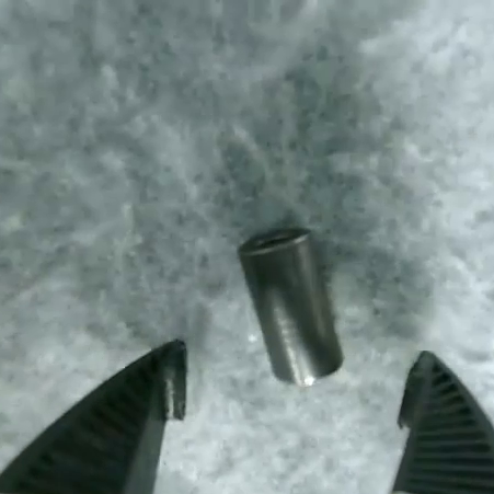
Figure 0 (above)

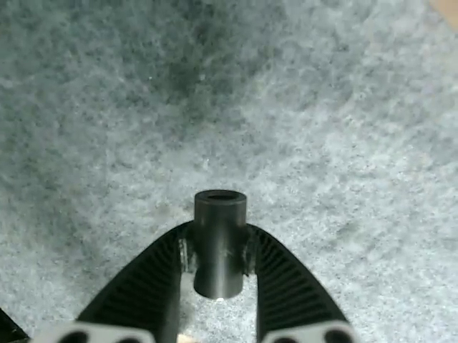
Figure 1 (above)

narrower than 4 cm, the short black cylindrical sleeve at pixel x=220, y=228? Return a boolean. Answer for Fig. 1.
true
